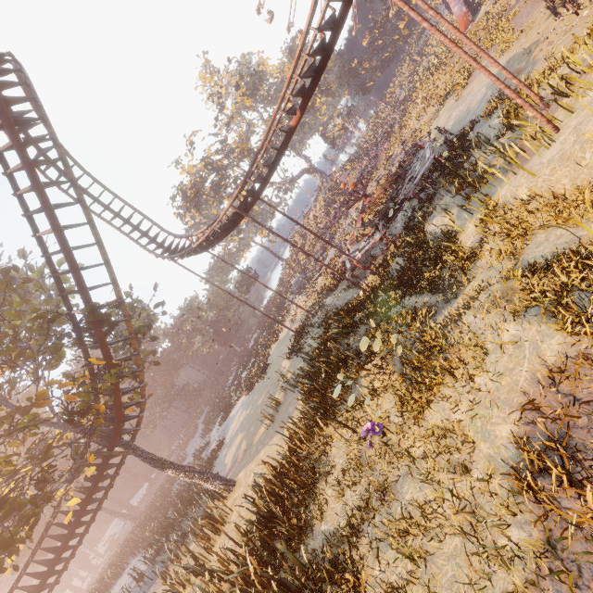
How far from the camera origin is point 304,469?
1045cm

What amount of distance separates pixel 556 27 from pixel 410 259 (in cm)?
1392

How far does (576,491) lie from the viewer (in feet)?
11.5

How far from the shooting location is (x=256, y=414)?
78.5 ft

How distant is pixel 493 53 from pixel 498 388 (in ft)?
90.9

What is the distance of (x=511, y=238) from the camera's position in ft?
30.8

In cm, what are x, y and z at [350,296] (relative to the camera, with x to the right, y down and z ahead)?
(402, 3, 2198)

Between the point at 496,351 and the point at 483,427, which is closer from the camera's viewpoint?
the point at 483,427

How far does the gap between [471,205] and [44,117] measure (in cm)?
1871

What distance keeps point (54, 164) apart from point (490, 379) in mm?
27628

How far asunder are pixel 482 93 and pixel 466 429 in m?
23.5

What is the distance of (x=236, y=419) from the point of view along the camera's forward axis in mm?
30047

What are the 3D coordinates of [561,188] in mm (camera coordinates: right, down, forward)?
(7932, -3237, 8891)

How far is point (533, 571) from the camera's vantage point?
3.37 metres

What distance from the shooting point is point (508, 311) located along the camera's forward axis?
6.86m

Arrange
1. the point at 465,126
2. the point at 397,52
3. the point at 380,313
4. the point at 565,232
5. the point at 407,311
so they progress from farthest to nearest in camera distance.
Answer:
the point at 397,52
the point at 465,126
the point at 380,313
the point at 407,311
the point at 565,232

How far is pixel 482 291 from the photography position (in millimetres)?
8523

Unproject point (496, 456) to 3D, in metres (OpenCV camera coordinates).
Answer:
(3.43, 2.74, 5.09)

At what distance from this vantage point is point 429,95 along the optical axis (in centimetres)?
3466

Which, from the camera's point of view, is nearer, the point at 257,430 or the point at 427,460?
the point at 427,460

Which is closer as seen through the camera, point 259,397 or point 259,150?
point 259,150

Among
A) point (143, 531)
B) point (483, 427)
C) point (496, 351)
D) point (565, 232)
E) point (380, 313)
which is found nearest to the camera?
point (483, 427)

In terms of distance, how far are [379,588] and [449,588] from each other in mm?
1556
